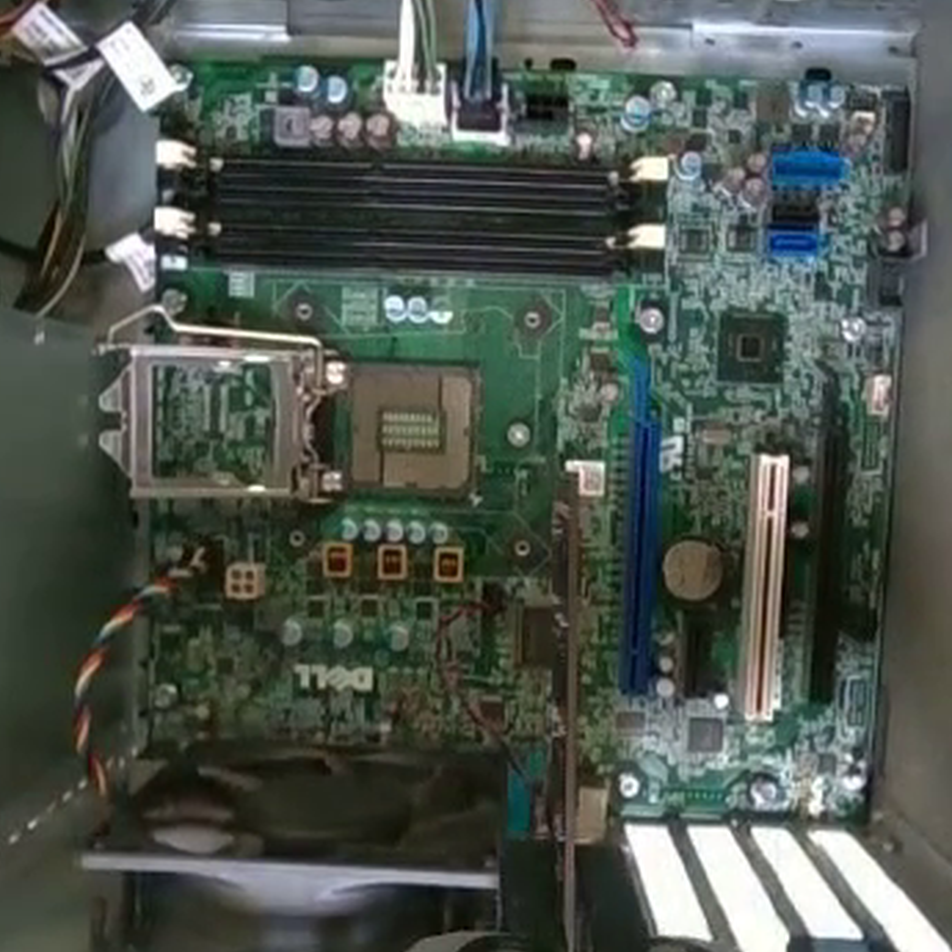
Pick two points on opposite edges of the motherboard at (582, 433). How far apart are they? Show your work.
Real size ≈ 25.0 cm
Edges: (117, 404), (893, 453)
Size in the image = √((893 − 117)² + (453 − 404)²) = 778 px
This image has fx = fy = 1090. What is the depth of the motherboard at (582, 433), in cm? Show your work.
Depth = focal length × real size / size in the image = 1090 × 25.0 / 778 = 35.0 cm
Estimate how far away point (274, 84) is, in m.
0.354
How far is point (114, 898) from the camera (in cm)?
23.4
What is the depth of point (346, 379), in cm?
35.9
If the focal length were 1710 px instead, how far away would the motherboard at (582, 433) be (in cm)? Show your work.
Depth = focal length × real size / size in the image = 1710 × 25.0 / 778 = 54.9 cm
